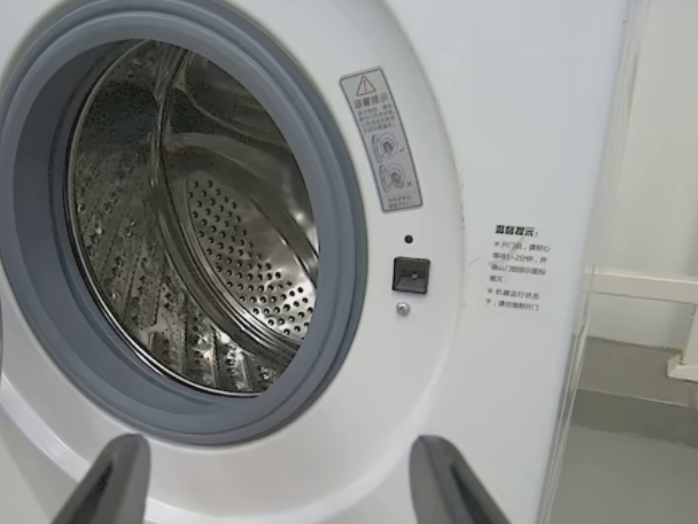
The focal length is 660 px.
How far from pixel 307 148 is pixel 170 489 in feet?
1.070

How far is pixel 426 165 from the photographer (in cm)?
41.7

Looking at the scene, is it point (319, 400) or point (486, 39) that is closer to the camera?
point (486, 39)

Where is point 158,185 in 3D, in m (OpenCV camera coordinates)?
(-0.265, -0.105, 0.918)

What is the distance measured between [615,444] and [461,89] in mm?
972

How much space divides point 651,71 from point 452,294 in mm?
1085

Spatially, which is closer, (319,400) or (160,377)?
(319,400)

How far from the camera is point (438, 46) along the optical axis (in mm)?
385

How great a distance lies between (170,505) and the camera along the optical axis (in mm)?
560

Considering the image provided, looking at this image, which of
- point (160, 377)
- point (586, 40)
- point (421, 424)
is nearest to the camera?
point (586, 40)

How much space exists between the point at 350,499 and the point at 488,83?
0.948ft

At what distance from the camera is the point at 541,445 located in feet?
1.347

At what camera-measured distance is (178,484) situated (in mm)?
551

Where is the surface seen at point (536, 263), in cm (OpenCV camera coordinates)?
(10.1, 0.3, 38.9)

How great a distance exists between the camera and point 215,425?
1.711 feet

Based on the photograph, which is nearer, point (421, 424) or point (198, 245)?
point (421, 424)

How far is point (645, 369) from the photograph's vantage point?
1.306m

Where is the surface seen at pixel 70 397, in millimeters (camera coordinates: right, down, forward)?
(-263, 123, 581)

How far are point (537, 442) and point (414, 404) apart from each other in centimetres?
8.4

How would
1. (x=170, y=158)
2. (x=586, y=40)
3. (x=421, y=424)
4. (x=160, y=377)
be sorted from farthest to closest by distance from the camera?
(x=170, y=158) → (x=160, y=377) → (x=421, y=424) → (x=586, y=40)

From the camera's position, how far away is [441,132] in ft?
1.316

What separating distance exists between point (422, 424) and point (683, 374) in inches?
39.64

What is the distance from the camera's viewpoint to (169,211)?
0.925 metres
